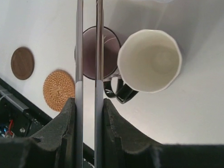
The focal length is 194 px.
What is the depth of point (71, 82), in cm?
44.9
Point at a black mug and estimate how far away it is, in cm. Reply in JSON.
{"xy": [150, 61], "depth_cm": 34.5}
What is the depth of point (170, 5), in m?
0.336
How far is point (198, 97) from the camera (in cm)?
32.2
